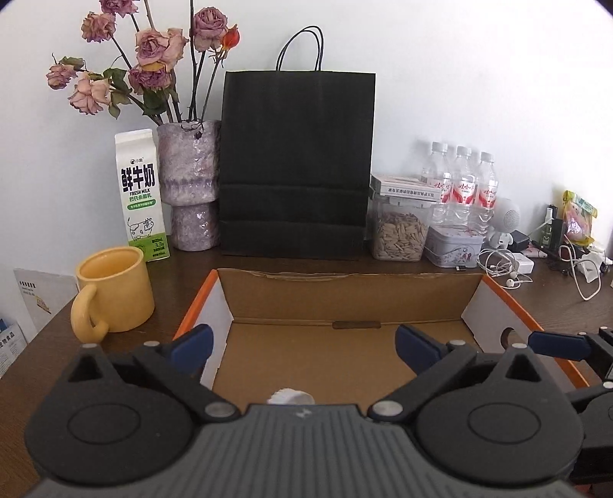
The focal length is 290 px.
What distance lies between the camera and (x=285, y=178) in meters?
0.461

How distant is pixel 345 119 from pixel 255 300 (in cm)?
31.1

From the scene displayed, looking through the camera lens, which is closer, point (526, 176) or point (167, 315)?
point (167, 315)

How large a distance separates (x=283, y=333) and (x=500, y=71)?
2.355ft

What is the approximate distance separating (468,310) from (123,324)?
43.1 centimetres

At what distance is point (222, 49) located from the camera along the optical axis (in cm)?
28.2

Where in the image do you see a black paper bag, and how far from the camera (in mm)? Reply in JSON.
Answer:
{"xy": [295, 164], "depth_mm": 452}

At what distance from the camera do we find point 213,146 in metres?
0.453

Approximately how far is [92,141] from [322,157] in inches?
22.30

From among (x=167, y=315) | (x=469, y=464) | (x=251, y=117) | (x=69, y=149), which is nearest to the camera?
(x=469, y=464)

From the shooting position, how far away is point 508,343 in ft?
0.813

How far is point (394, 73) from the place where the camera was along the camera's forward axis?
47.2 centimetres

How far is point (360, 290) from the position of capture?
0.312 metres

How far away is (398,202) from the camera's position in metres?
0.448

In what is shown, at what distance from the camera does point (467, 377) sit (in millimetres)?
79

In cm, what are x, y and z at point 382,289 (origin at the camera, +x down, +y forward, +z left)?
(3.8, 31.3, -8.8)

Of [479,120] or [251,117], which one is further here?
[479,120]

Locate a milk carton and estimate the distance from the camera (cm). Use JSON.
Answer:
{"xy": [140, 195], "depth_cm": 41.4}

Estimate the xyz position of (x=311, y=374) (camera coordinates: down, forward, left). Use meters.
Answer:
(0.114, 0.260, -0.006)

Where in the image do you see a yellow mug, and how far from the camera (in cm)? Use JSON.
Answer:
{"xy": [114, 289], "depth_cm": 26.5}
